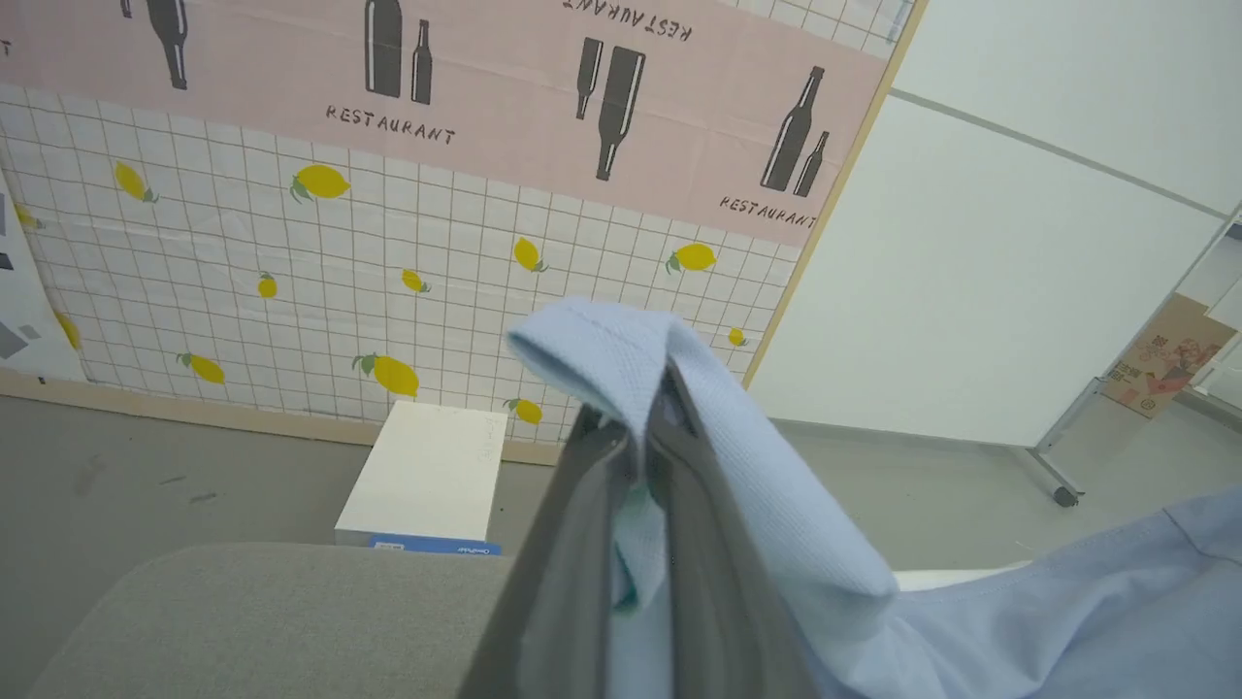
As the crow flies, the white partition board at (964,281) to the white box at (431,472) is 48.5 in.
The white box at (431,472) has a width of 8.8 in.
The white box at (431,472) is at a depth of 32.3 in.
